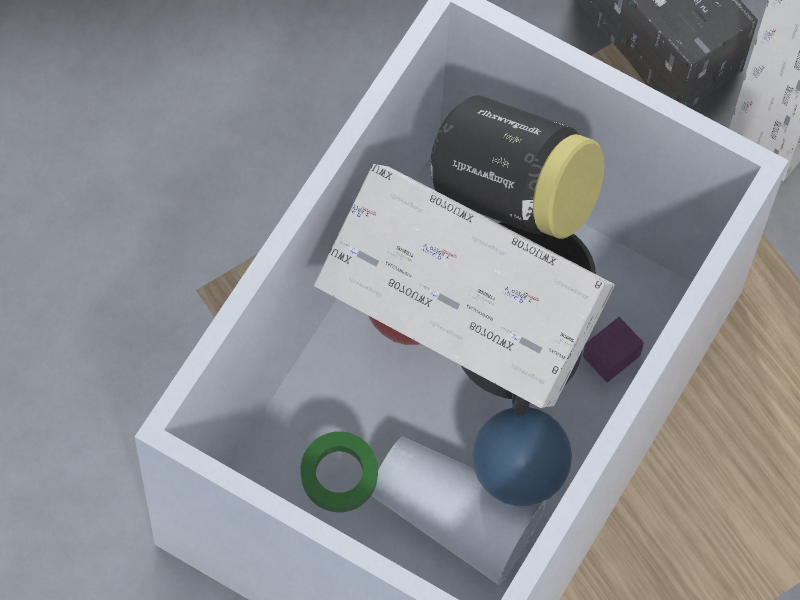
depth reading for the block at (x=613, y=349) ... 1.94m
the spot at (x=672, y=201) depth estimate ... 1.90m
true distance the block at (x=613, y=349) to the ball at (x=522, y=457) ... 0.16m
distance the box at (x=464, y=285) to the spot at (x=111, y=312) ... 0.33m
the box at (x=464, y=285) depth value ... 1.76m
